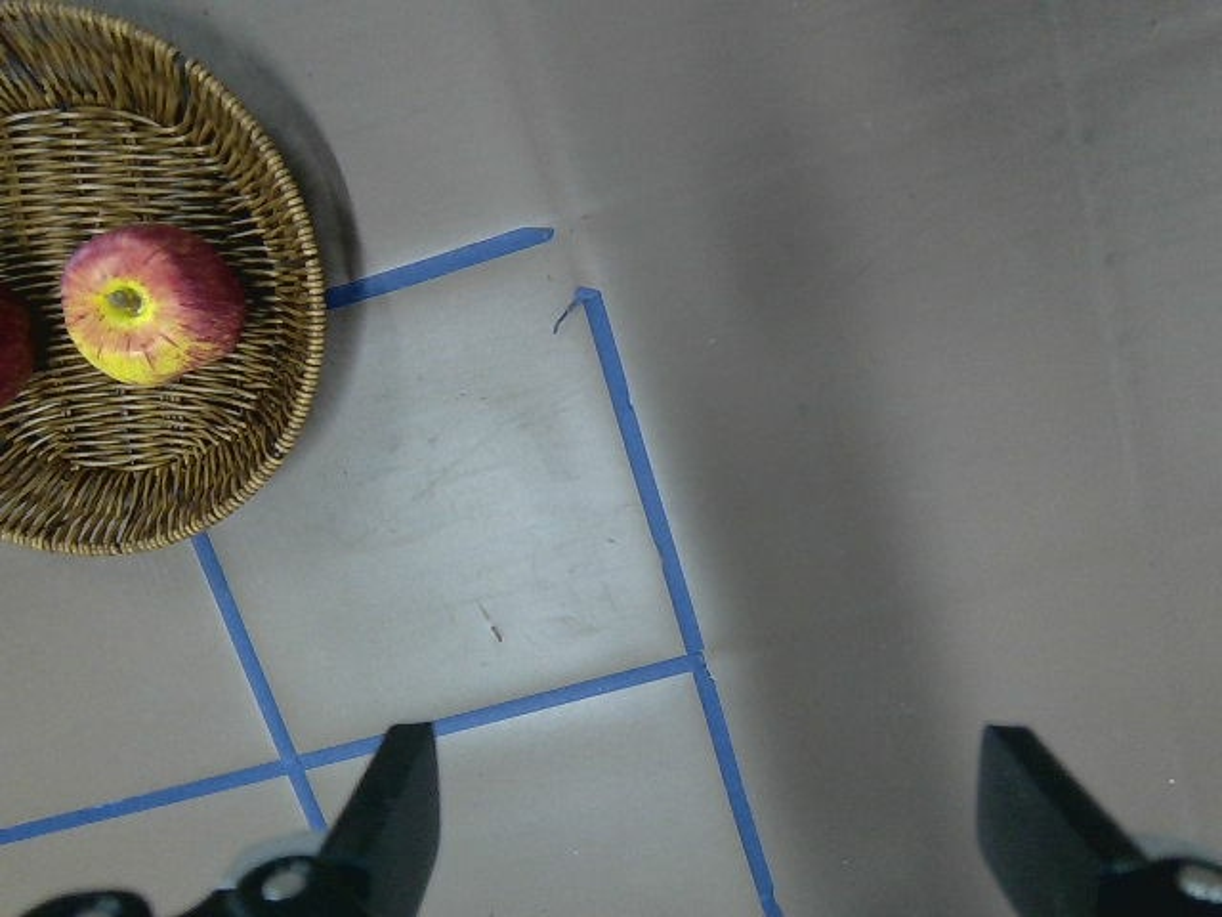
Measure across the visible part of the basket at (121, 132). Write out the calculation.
True size: about 22.6 cm
Edge pixels: (162, 41), (162, 545)
Size in the image = 545 - 41 = 504 px
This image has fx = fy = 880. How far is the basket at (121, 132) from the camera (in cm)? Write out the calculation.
Depth = focal length * true size / size in the image = 880 * 22.6 / 504 = 39.5 cm
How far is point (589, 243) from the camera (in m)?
0.42
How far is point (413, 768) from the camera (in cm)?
13.4
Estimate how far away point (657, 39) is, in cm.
40.3
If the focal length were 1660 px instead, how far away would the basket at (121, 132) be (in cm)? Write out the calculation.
Depth = focal length * true size / size in the image = 1660 * 22.6 / 504 = 74.4 cm
